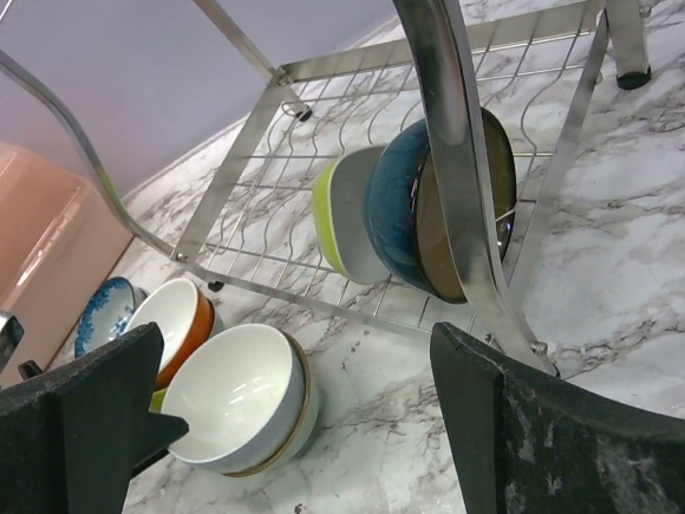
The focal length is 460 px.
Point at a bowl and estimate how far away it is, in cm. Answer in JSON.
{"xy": [347, 249], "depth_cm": 33.2}
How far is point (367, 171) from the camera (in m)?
0.332
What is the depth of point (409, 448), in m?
0.344
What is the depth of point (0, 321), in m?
0.339
